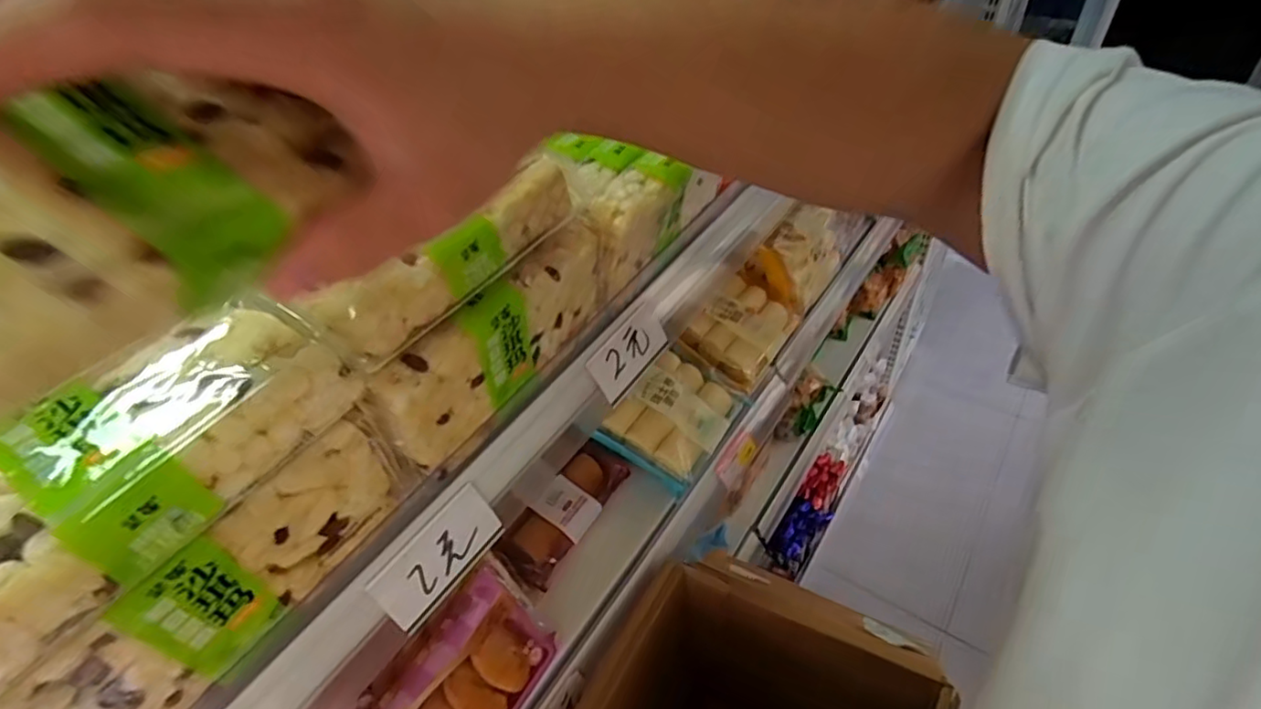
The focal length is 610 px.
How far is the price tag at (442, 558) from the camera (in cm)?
31.4
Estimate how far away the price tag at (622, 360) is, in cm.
41.1
